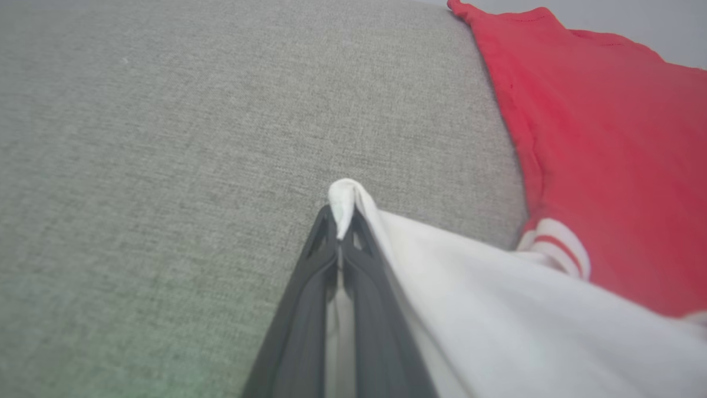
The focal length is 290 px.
Q1. Is the surface at <443, 86> farther from the camera than the surface at <329, 17>, or is it the other way around?
A1. the surface at <329, 17>

Q2. Less than 6.1 cm between the lens and the surface at <225, 66>? (yes/no)
A2. no

Q3. Let me know how far beyond the surface at <314, 275> the surface at <456, 20> sits along the viewing direction. Measure in cm.
A3. 17.2 cm

